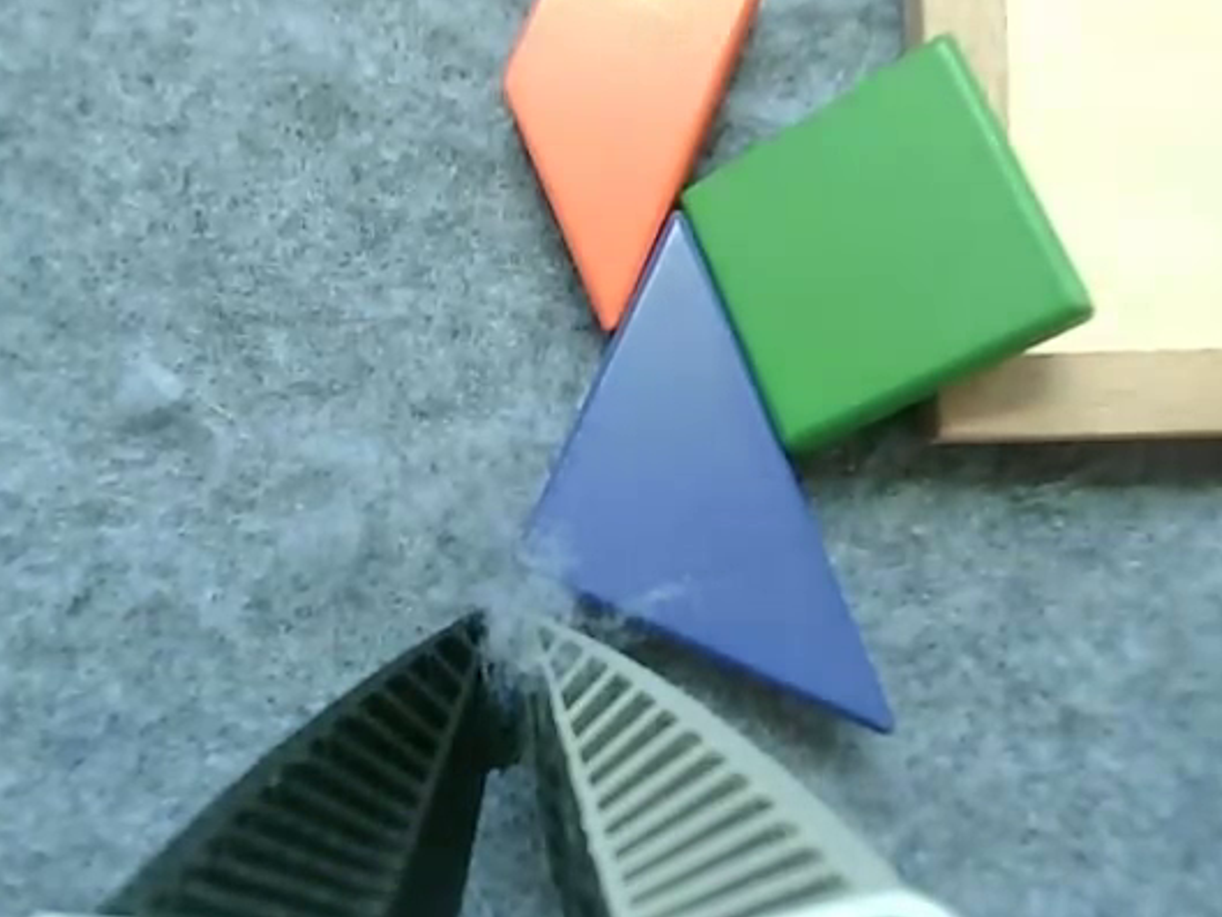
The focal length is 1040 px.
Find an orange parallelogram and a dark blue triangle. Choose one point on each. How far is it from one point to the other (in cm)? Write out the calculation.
Orange parallelogram: at (631, 75), depth: about 12.6 cm
Dark blue triangle: at (701, 527), depth: about 12.0 cm
Offset in the image plane: about 5.5 cm
Depth offset = 12.6 - 12.0 = 0.6 cm
Straight-line distance = sqrt(offset in the image plane^2 + depth offset^2) = sqrt(5.5^2 + 0.6^2) = 5.5 cm
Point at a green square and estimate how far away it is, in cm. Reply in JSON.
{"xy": [874, 236], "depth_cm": 11.6}
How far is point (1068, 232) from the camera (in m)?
0.127
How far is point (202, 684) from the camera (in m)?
0.135
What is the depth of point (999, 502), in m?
0.129
